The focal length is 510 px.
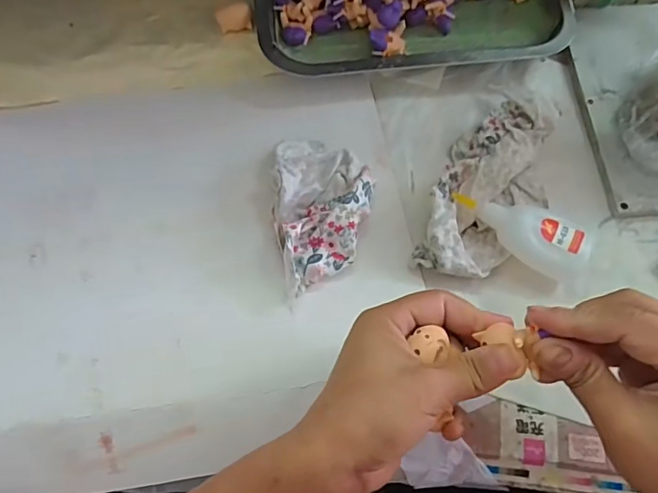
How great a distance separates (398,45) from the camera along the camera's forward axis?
1.403 feet

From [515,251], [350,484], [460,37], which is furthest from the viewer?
[460,37]

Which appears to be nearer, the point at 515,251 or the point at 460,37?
the point at 515,251

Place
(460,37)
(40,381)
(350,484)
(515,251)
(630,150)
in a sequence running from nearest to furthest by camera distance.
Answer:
1. (350,484)
2. (40,381)
3. (515,251)
4. (630,150)
5. (460,37)

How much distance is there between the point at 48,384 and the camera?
329 mm

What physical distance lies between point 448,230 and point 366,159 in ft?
0.31

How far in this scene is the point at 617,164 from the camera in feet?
1.32

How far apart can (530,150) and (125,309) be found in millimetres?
324

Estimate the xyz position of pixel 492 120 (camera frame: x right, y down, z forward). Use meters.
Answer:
(0.130, -0.099, 0.408)

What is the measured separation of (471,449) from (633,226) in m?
0.21

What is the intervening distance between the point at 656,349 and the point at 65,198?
15.41 inches

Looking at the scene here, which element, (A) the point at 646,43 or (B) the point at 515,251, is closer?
(B) the point at 515,251

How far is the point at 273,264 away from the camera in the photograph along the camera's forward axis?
0.38m

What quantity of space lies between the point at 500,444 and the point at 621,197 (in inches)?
8.29

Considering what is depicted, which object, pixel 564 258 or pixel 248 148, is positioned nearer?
pixel 564 258

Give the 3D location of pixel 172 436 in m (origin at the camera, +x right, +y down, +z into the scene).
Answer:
(-0.103, 0.126, 0.329)

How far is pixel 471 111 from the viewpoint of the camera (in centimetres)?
43.0

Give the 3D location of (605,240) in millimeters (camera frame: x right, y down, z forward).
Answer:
(207, -4, 383)

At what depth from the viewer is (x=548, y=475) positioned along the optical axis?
0.33 meters

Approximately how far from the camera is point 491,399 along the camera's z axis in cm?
34.1

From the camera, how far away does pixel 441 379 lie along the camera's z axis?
0.25m

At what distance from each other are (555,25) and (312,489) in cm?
41.3

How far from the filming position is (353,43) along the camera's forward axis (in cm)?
44.0
